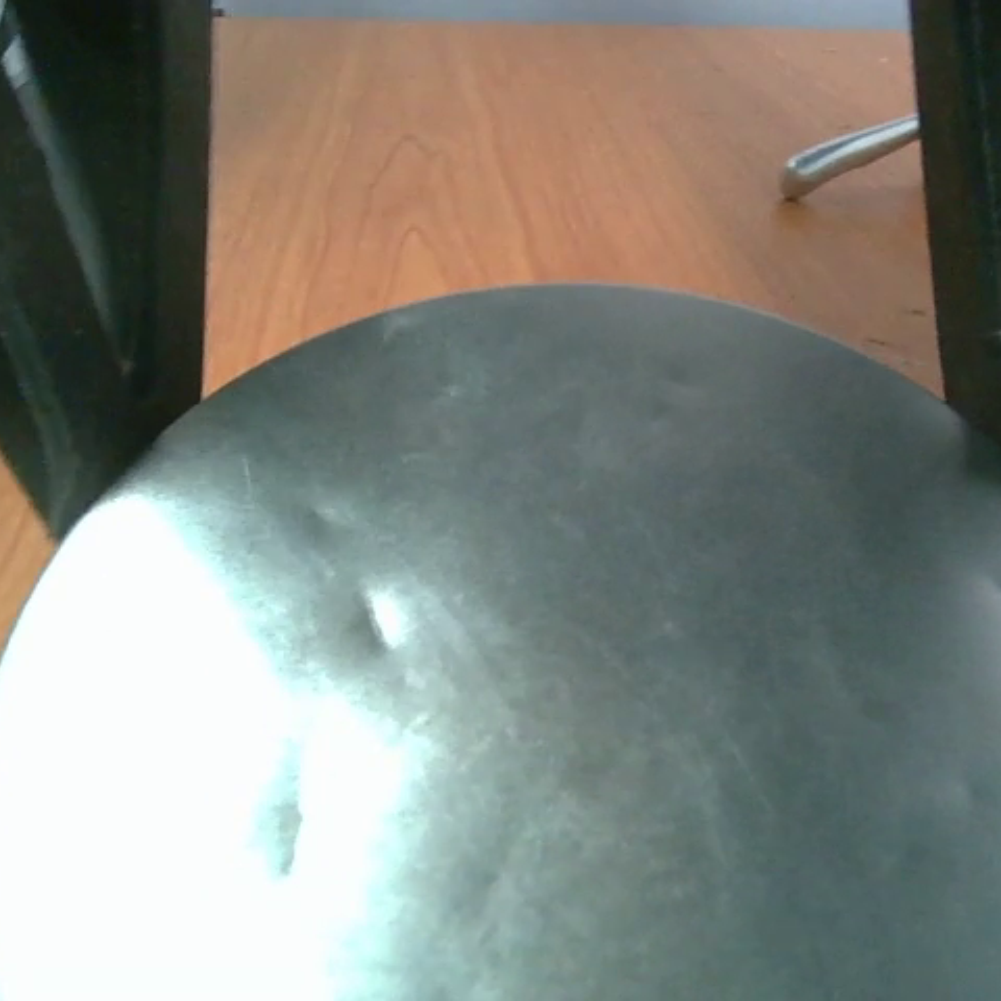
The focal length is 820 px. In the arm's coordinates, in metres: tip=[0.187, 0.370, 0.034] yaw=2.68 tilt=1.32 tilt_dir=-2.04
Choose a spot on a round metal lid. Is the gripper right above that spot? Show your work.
Round metal lid: at (547, 645)
Going straight down, the gripper lands at: (577, 788)
Error right in the image ≈ -0.004 m
Error up in the image ≈ -0.015 m (measured parallel to the ground, though from here the point appears above the landing spot)
Image right, in the arm's axes = (cos(yaw), sin(yaw)) = (cos(2.68), sin(2.68)) = (-0.895, 0.445)
Image up, in the arm's axes = (-sin(yaw), cos(yaw)) = (-0.445, -0.895)
Move = error right * image right + error up * image up = -0.004 * (-0.895, 0.445) + (-0.015) * (-0.445, -0.895) = (0.010, 0.012) m
Target = tip + move = (0.187, 0.370) + (0.010, 0.012) = (0.197, 0.382) m
Length of the move = sqrt(0.010^2 + 0.012^2) = 0.016 m
Lined up (within 0.02 m)? 0.016 < 0.02, so yes
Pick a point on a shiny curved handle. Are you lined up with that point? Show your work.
Shiny curved handle: at (866, 147)
Going straight down, the gripper lands at: (577, 788)
Error right in the image ≈ 0.099 m
Error up in the image ≈ 0.247 m
Image right, in the arm's axes = (cos(yaw), sin(yaw)) = (cos(2.68), sin(2.68)) = (-0.895, 0.445)
Image up, in the arm's axes = (-sin(yaw), cos(yaw)) = (-0.445, -0.895)
Move = error right * image right + error up * image up = 0.099 * (-0.895, 0.445) + 0.247 * (-0.445, -0.895) = (-0.199, -0.177) m
Target = tip + move = (0.187, 0.370) + (-0.199, -0.177) = (-0.012, 0.193) m
Length of the move = sqrt((-0.199)^2 + (-0.177)^2) = 0.266 m
Lined up (within 0.02 m)? 0.266 >= 0.02, so no
